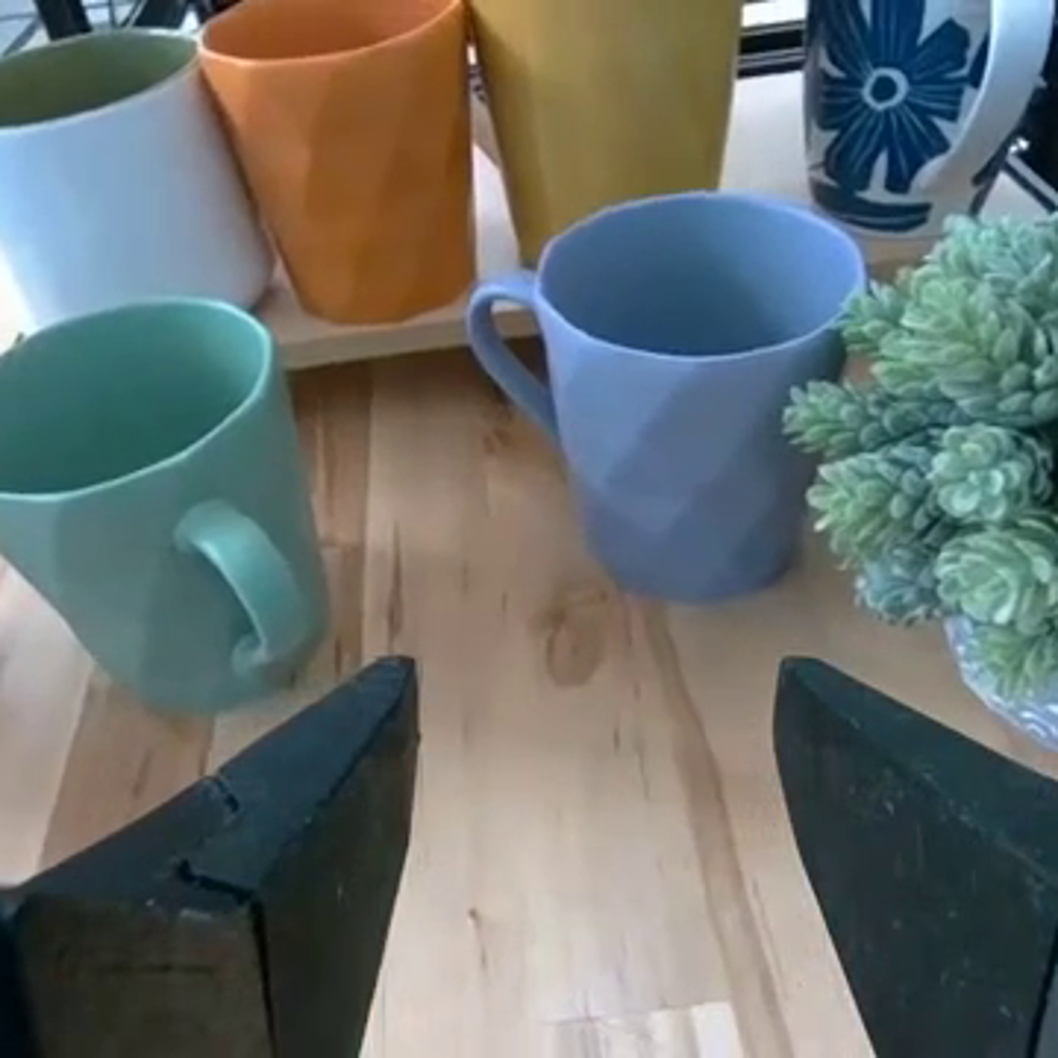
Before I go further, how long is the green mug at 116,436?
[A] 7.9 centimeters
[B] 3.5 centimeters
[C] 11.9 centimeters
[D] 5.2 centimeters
C
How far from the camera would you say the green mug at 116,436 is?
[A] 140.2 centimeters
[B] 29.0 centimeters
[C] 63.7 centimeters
B
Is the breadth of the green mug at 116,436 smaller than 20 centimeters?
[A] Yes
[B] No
A
